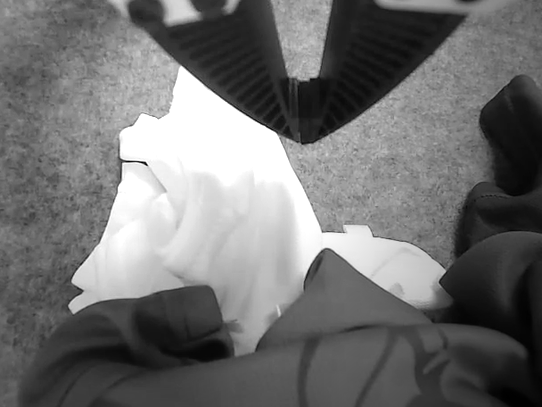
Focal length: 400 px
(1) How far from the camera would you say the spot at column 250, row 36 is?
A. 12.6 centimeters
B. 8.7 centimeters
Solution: B
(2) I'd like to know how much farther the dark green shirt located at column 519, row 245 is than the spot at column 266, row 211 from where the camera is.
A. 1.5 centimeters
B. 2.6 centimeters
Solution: B
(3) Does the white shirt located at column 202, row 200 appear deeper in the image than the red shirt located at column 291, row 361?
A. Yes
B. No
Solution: A
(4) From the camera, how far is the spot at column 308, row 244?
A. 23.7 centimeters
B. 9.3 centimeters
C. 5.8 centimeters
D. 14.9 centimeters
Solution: D
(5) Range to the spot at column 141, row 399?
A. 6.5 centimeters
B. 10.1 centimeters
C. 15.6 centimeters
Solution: B
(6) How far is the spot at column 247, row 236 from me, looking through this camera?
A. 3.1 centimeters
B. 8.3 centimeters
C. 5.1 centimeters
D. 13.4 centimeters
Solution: D
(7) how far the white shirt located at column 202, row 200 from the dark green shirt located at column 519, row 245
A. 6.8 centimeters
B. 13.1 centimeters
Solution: B
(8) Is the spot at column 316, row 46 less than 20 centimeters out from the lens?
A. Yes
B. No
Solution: B
